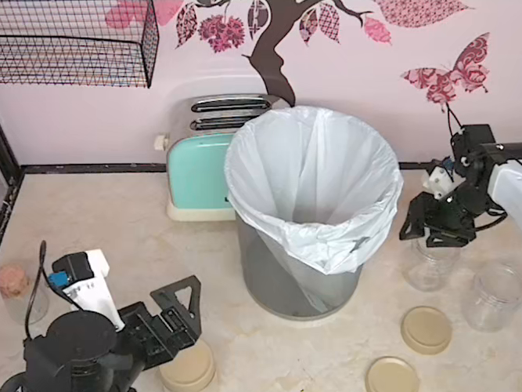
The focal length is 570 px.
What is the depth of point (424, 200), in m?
0.921
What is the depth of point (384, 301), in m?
1.028
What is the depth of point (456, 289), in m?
1.045
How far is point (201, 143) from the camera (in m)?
1.023
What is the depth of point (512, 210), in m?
0.732
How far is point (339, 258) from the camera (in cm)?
79.9
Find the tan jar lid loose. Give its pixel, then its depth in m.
(426, 329), 0.983 m
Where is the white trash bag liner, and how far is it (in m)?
(327, 186), 0.989 m
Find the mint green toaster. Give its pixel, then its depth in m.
(196, 142), 1.022 m
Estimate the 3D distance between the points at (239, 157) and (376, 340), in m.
0.391
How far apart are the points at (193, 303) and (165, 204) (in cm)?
53.4
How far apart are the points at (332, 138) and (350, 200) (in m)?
0.108
